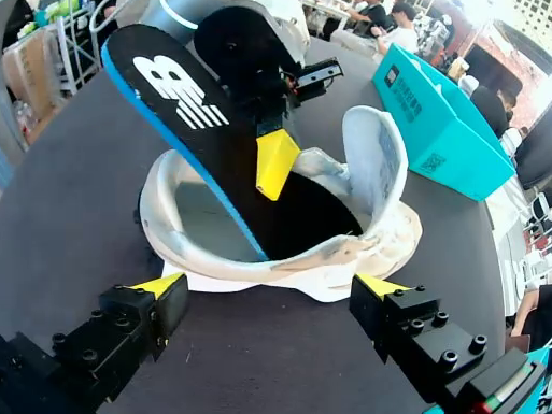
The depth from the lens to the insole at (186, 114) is 9 centimetres.
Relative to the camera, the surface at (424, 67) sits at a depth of 47 centimetres.
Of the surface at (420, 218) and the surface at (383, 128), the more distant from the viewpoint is the surface at (420, 218).
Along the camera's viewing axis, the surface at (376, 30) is 156 centimetres out.
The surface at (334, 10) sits 163 centimetres from the camera.
